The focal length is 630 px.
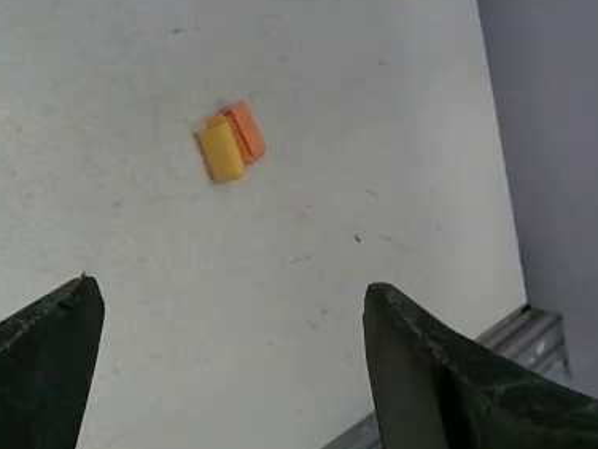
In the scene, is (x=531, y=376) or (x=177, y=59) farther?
(x=177, y=59)

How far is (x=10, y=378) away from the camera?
0.093 metres

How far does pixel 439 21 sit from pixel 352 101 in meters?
0.172

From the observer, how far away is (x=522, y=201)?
0.787 meters

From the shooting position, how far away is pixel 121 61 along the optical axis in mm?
395

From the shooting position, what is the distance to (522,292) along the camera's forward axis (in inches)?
29.76

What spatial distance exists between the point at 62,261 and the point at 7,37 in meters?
0.133

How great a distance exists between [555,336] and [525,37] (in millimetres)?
366

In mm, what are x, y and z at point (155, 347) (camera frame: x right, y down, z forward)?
(-95, 82, 407)

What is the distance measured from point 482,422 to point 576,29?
717 millimetres

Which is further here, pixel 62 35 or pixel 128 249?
pixel 128 249

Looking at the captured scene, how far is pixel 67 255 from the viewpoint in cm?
36.6

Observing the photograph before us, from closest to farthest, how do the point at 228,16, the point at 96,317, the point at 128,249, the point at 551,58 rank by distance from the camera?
the point at 96,317 → the point at 128,249 → the point at 228,16 → the point at 551,58

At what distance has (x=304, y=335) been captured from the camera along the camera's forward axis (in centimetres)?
50.3

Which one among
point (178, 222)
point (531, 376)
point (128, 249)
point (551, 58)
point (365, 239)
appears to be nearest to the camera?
point (531, 376)

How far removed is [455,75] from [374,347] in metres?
0.584

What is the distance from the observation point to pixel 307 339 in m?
0.506

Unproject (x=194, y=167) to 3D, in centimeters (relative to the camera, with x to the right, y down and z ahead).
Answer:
(-7.3, -3.9, 43.3)

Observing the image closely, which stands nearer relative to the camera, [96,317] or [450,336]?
[450,336]

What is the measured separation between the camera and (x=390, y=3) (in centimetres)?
59.4

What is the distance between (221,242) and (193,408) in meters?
0.117

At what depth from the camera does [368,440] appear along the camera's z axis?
1.821 feet

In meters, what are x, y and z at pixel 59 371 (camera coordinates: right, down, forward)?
(-0.046, 0.028, 0.116)
